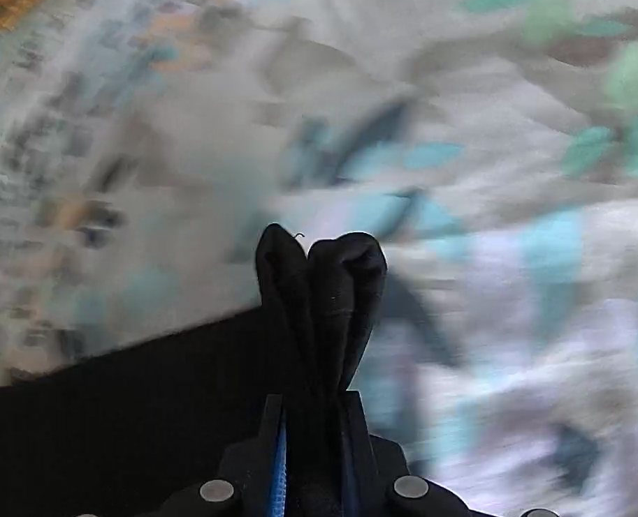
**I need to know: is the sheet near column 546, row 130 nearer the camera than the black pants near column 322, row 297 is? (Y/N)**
N

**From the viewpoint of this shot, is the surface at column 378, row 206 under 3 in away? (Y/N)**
N

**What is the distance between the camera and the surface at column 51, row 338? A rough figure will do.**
31 cm

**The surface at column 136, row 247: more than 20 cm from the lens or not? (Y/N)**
Y

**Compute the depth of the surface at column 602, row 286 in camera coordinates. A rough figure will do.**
13 cm

